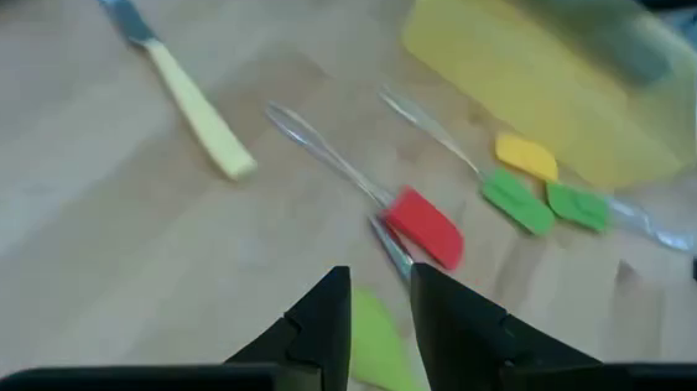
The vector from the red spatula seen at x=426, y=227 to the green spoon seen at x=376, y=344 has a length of 9 centimetres.
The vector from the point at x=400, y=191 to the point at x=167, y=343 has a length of 17 centimetres.
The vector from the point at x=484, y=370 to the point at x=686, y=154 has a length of 36 centimetres.
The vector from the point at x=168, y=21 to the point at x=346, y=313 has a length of 28 centimetres.
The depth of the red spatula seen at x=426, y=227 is 27 centimetres.
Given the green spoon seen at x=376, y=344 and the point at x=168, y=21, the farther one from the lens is the point at x=168, y=21.
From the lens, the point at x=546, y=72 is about 31 centimetres away.
